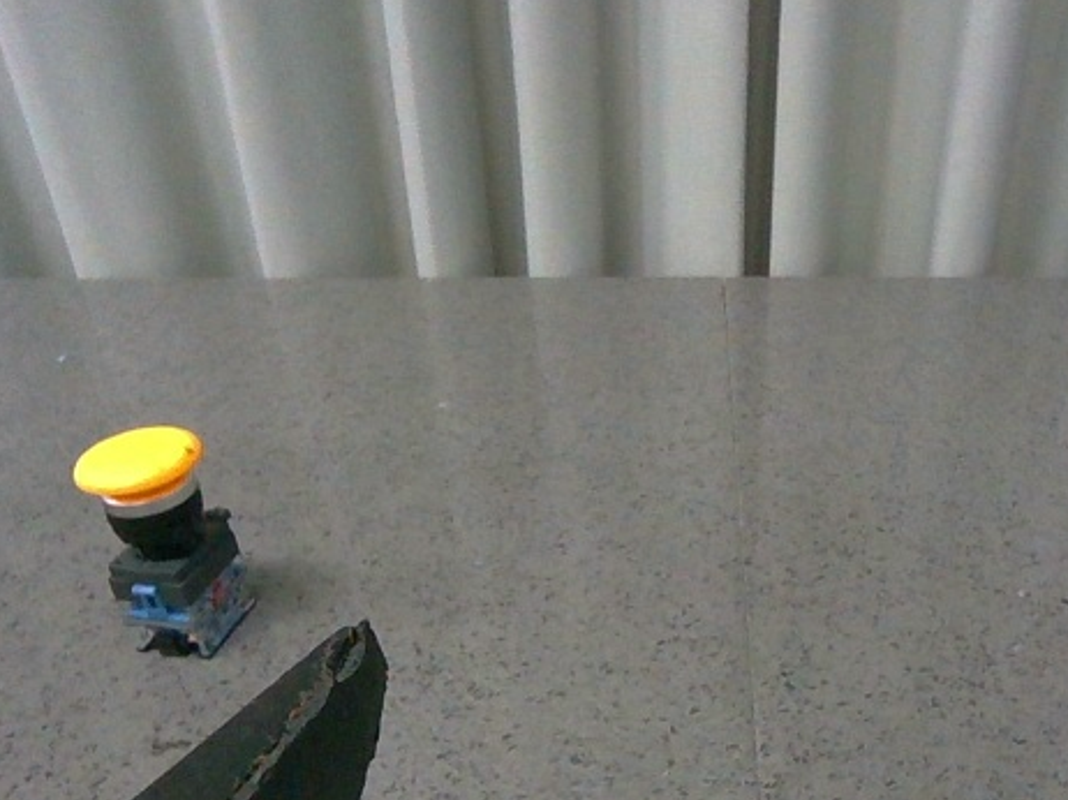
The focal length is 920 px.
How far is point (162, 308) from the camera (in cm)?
60.8
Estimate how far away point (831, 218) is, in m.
0.664
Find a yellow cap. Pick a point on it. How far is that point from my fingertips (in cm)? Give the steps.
Where the fingertips would meet: pixel (725, 647), depth ≈ 10.0 cm
Yellow cap: pixel (135, 465), depth ≈ 29.4 cm
Forward = object depth − fingertip depth = 29.4 − 10.0 = 19.4 cm
Right of the fingertips ≈ -17.5 cm
Down from the fingertips ≈ -1.4 cm
Straight-line distance = √(forward² + right² + down²) = √(19.4² + (-17.5)² + (-1.4)²) = 26.2 cm
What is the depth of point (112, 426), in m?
0.476
